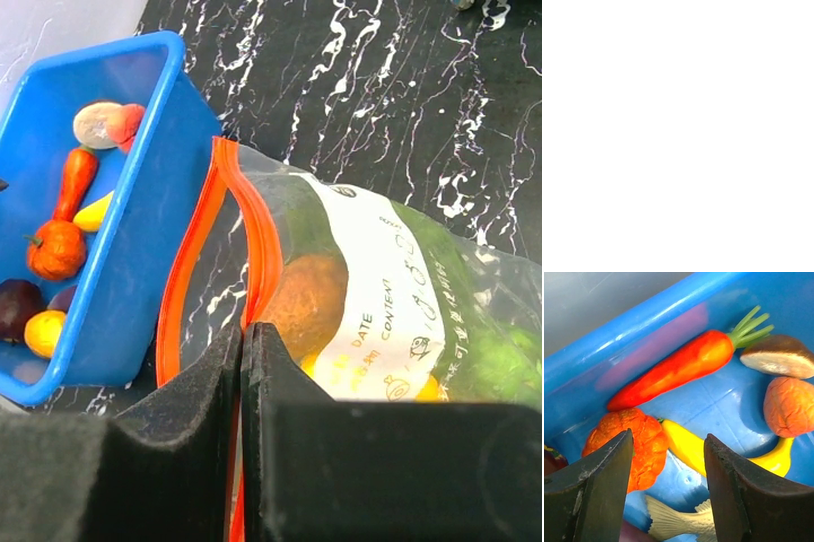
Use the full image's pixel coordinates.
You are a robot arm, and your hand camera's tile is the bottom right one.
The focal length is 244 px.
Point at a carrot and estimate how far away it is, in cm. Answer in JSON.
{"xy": [678, 367], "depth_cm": 24.1}
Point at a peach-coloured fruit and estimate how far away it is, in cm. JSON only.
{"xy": [796, 407], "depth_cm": 23.8}
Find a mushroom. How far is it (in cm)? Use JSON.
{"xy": [780, 356], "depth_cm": 22.2}
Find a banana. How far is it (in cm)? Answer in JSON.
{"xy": [686, 446], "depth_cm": 24.5}
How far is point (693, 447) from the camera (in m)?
0.245
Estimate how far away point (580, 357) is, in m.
0.134
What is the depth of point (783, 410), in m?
0.247
